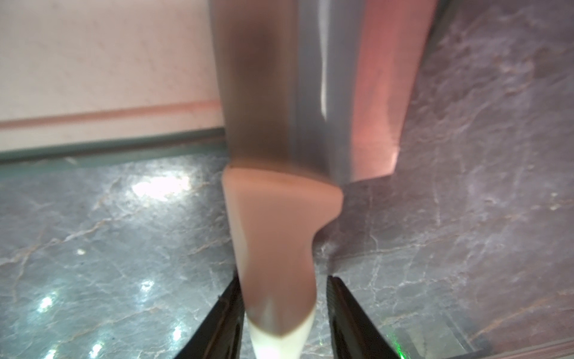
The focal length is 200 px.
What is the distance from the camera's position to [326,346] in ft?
0.478

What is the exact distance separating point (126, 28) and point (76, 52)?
0.041ft

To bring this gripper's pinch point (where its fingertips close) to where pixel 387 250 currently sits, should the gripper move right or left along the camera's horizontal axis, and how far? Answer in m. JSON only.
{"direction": "right", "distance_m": 0.051}

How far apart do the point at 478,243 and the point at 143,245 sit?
161 mm

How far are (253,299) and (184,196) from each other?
0.044 metres

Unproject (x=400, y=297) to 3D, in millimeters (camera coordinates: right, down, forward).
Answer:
(72, 69, 124)

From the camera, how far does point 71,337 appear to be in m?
0.100

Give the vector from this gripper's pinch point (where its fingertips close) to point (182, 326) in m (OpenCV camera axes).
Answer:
(-0.055, 0.024, 0.013)

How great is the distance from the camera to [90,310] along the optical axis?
92 millimetres

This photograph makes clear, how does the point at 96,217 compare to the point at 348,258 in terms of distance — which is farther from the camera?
the point at 348,258

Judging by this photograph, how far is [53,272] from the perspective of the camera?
0.257ft

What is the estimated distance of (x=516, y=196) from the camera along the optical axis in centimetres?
9.2

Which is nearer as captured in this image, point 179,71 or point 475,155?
point 179,71

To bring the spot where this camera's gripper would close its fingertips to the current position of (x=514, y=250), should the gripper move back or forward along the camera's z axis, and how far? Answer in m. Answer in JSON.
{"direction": "forward", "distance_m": 0.020}

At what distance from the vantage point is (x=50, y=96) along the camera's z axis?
0.046 metres

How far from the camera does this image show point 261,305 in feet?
0.247

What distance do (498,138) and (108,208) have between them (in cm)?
14.1

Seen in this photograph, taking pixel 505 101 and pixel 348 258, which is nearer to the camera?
pixel 505 101

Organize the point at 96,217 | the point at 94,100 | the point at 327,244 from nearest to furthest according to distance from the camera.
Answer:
the point at 94,100
the point at 96,217
the point at 327,244

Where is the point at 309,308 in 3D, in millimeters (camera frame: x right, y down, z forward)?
(10, 48, 79)

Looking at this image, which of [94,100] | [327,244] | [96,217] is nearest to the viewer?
[94,100]

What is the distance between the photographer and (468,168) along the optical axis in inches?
3.16

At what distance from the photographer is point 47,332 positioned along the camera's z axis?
0.096 metres

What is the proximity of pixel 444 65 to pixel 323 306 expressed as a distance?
12.0 cm

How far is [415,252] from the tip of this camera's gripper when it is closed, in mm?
69

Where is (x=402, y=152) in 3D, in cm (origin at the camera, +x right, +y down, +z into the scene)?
(4.3, -0.8, 7.2)

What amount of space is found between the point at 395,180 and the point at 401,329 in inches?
5.18
